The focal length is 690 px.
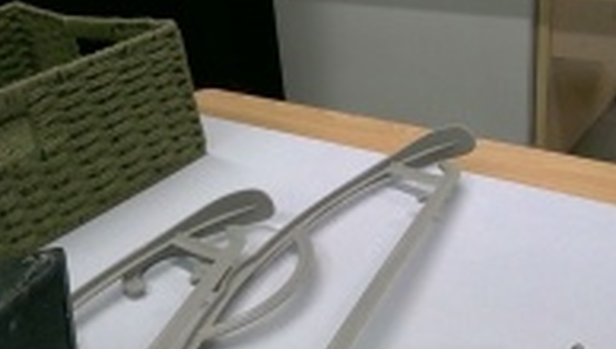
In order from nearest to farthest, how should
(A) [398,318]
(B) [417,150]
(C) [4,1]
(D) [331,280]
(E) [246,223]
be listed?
(A) [398,318], (D) [331,280], (E) [246,223], (B) [417,150], (C) [4,1]

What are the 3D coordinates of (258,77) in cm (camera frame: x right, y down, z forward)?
(-11.7, -23.1, 169.9)

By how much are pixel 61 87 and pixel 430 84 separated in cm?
128.7

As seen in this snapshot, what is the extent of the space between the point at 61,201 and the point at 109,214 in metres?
0.04

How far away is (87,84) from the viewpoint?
20.76 inches

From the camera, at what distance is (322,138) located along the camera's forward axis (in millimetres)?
656

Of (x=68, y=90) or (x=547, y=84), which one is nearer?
(x=68, y=90)

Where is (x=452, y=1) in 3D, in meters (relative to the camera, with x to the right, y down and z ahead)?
(0.327, -0.387, 1.579)

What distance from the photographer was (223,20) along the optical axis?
64.85 inches

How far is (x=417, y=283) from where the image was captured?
1.369 feet

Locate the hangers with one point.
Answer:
(338, 344)

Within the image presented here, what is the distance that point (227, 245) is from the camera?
478 millimetres

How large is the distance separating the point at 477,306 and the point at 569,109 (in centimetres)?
144.7

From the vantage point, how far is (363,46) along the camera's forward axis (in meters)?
1.76

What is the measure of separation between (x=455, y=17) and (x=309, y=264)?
127.6 cm

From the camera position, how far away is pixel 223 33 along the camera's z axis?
1653 millimetres

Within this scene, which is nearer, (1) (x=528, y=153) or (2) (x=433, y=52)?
(1) (x=528, y=153)

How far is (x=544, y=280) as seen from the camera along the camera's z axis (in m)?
0.40
